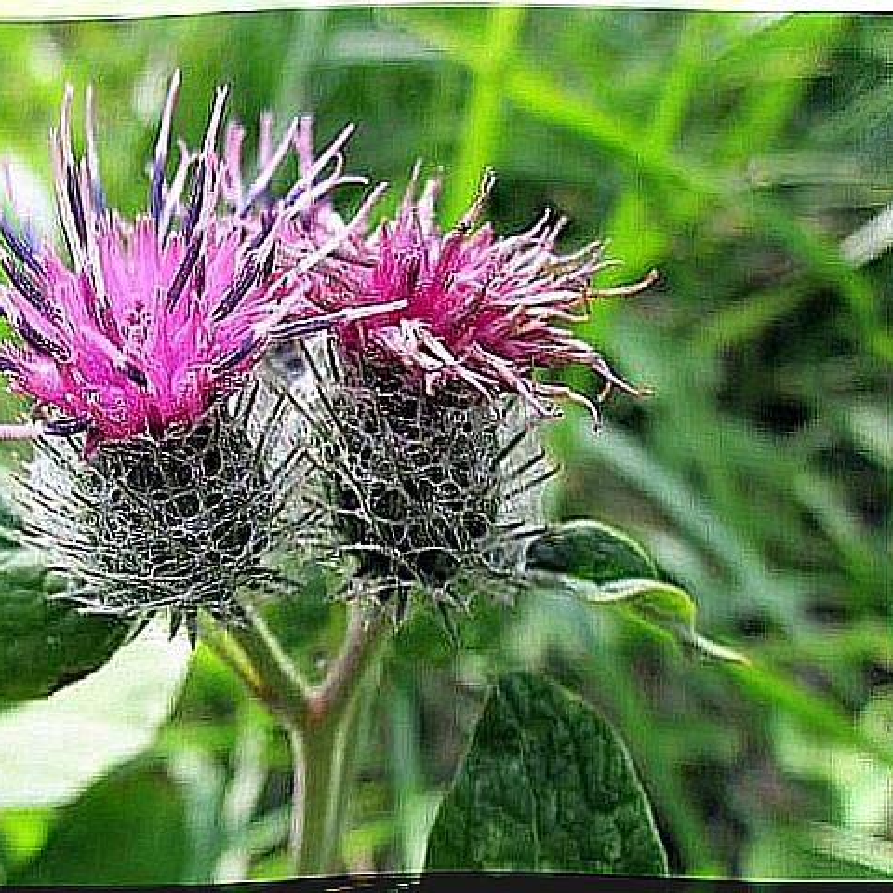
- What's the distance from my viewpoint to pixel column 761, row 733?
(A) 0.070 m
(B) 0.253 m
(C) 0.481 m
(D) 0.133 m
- (B)
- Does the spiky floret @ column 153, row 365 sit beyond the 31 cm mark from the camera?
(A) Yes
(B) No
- (B)
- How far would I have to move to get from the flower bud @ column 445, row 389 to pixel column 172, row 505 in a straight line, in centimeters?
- 2.0 cm
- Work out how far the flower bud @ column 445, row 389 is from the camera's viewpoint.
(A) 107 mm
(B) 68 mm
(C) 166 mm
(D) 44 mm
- (C)
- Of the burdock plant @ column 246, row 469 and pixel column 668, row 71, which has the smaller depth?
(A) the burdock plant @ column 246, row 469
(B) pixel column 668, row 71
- (A)
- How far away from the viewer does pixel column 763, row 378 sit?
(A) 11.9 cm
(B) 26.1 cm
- (B)
